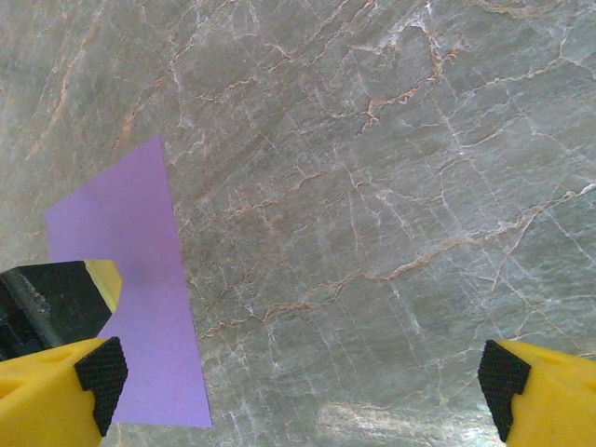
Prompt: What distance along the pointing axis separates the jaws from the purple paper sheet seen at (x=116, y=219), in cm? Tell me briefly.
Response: It's 17.8 centimetres.

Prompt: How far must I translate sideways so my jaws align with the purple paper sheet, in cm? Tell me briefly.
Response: Roughly 14.0 centimetres left.

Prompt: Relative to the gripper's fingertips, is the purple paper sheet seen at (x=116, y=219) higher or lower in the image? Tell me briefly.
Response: In the image, the purple paper sheet seen at (x=116, y=219) appears higher than the gripper's fingertips.

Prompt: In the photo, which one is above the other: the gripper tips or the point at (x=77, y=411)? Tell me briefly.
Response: In the photo, the gripper tips are above the point at (x=77, y=411).

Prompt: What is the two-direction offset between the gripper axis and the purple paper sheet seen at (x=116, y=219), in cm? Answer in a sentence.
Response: It's 14.0 centimetres left and 4.7 centimetres down in the gripper's frame.

